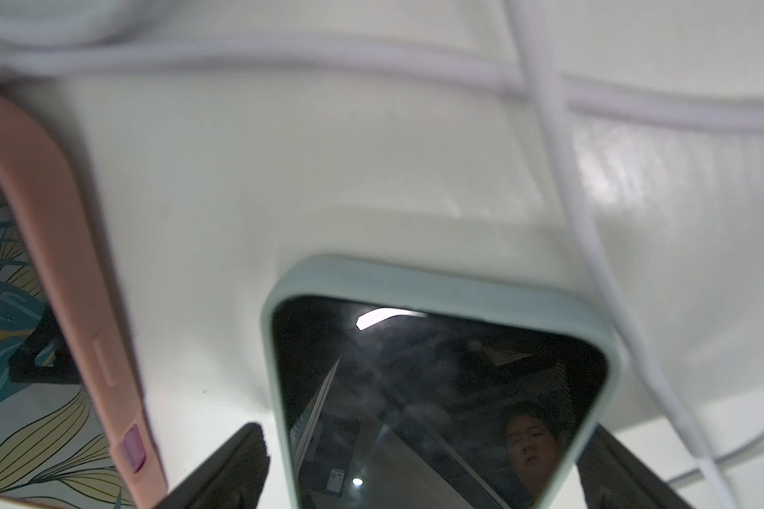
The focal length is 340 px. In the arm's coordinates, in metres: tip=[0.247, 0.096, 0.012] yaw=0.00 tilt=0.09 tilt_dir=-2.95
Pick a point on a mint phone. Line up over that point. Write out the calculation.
Mint phone: at (431, 394)
Spot straight below the gripper: (423, 441)
Error right in the picture ≈ 0.002 m
Error up in the picture ≈ 0.026 m
Picture right, in the arm's axes = (cos(yaw), sin(yaw)) = (cos(0.00), sin(0.00)) = (1.000, 0.000)
Picture up, in the arm's axes = (-sin(yaw), cos(yaw)) = (0.000, 1.000)
Move = error right × picture right + error up × picture up = 0.002 × (1.000, 0.000) + 0.026 × (0.000, 1.000) = (0.002, 0.026) m
Target = tip + move = (0.247, 0.096) + (0.002, 0.026) = (0.249, 0.122) m
Distance to move = √(0.002² + 0.026²) = 0.026 m
Lined up before moving (within 0.02 m)? 0.026 ≥ 0.02, so no
